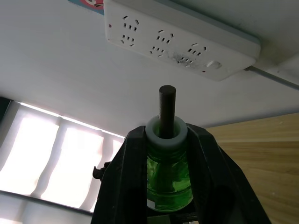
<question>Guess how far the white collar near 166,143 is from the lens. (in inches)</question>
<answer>I'd say 3.2 inches.</answer>
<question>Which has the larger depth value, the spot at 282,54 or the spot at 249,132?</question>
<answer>The spot at 249,132 lies farther out.</answer>
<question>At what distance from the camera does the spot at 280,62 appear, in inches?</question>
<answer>Approximately 9.4 inches.</answer>
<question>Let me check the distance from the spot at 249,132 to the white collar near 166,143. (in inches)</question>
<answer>That's roughly 16.5 inches.</answer>
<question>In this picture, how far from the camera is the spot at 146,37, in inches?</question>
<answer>Approximately 8.3 inches.</answer>
